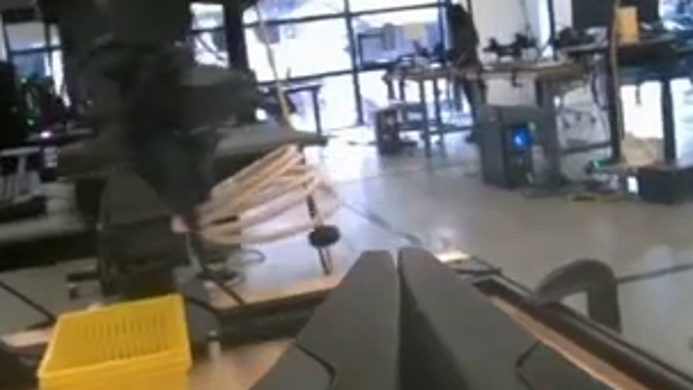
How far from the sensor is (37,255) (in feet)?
3.804

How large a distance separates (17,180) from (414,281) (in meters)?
1.599

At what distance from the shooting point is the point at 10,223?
1.249 meters

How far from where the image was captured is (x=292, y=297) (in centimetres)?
84.9

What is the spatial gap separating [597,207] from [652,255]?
1.102 meters

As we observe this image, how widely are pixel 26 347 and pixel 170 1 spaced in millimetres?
452

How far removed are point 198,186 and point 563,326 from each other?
36.2 cm

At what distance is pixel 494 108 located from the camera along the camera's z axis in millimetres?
5399

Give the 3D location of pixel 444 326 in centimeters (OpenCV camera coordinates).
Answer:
(1.0, 1.4, 8.2)

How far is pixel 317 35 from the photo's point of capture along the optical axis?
5443 mm

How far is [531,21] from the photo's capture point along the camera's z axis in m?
5.438

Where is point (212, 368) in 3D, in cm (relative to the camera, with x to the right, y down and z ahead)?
(-12.9, 16.5, 72.0)

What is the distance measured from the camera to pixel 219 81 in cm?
55.2

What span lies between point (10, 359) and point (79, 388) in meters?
0.198

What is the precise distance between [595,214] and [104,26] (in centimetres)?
438.2

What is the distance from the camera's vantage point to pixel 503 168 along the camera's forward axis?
542.4 cm

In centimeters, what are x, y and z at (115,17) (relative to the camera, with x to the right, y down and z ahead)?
(-15.6, -12.0, 49.4)

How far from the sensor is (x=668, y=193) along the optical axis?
15.020ft
